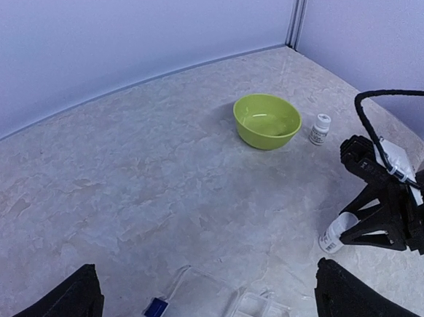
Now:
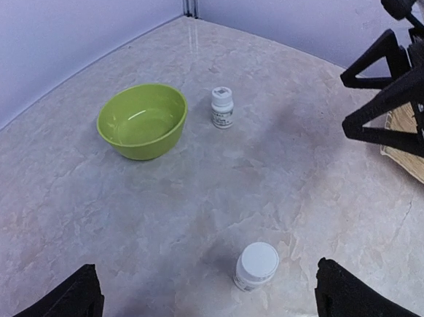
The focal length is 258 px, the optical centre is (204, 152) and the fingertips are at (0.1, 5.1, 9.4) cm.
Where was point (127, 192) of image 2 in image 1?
[243, 168]
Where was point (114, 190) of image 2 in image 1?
[233, 164]
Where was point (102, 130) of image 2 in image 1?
[237, 114]
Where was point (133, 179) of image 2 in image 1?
[249, 161]
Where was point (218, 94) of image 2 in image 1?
[322, 118]
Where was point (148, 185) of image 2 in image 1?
[260, 168]
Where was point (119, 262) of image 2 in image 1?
[232, 215]
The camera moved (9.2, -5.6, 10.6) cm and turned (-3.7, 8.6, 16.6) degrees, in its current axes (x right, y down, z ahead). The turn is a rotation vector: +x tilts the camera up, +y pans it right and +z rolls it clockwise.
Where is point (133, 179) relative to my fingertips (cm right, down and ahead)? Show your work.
Same point in image 1: (249, 161)
Lens distortion: small
With the camera's turn undone = (249, 161) rotated by (3.7, -8.6, -16.6) degrees = (209, 137)
Parallax in x = 209 - 133 = 76 px
Pixels from centre = 209 - 204 = 5 px
Depth = (focal length · move right - pixels from centre · move ahead) / parallax = (258 · 9.2 - 5 · 10.6) / 76 = (2373.6 - 53) / 76 = 2320.6 / 76 = 30.5 cm
Right of the camera ≈ -8.7 cm
Down from the camera ≈ 3.4 cm
From the fingertips = (right, down, depth) - fingertips = (-8.7, 3.4, 30.5) - (0.1, 5.1, 9.4) = (-8.8, -1.7, 21.1) cm
Between the fingers? no
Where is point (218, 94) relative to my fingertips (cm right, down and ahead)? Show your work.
Same point in image 1: (322, 118)
Lens distortion: too large to triangulate
Estimated depth ≈ 31.5 cm
Right of the camera = (x - centre x) · depth / focal length = (218 - 204) · 31.5 / 258 = 1.7 cm
Down from the camera = (y - centre y) · depth / focal length = (94 - 152) · 31.5 / 258 = -7.1 cm
From the fingertips = (right, down, depth) - fingertips = (1.7, -7.1, 31.5) - (0.1, 5.1, 9.4) = (1.6, -12.2, 22.1) cm
Between the fingers? no
